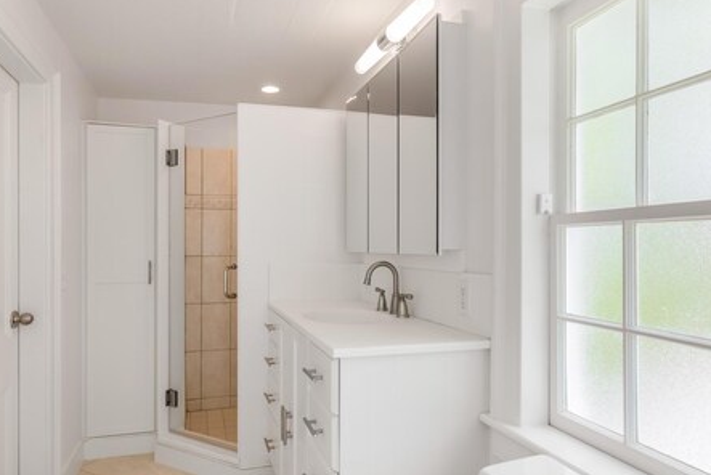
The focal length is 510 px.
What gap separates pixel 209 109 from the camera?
381 cm

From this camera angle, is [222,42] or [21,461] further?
[222,42]

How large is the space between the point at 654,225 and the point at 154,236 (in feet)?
8.40

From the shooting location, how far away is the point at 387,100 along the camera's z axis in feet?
7.10

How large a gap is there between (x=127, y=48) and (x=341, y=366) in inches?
86.5

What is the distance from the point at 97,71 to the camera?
2.99 m

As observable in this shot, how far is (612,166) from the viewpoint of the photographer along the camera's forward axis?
129cm

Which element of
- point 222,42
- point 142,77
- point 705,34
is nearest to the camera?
point 705,34

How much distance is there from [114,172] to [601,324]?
2.68m

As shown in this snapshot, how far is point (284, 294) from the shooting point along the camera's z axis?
8.42ft

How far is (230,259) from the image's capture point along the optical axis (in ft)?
8.78

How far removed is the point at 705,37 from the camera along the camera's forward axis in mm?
1068

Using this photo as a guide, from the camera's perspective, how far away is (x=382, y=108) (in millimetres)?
2209

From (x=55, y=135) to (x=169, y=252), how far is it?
83 cm

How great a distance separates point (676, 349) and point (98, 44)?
9.16 ft

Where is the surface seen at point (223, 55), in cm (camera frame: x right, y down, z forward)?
(-73, -100, 277)

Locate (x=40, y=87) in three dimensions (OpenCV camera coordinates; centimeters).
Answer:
(-143, -68, 224)

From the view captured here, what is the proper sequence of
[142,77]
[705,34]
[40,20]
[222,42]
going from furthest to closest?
1. [142,77]
2. [222,42]
3. [40,20]
4. [705,34]

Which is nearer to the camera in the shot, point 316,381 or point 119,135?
point 316,381

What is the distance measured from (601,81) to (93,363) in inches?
113

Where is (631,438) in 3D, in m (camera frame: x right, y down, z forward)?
(0.63, 0.46, 1.18)

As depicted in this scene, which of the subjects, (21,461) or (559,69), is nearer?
(559,69)

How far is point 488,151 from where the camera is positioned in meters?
1.62
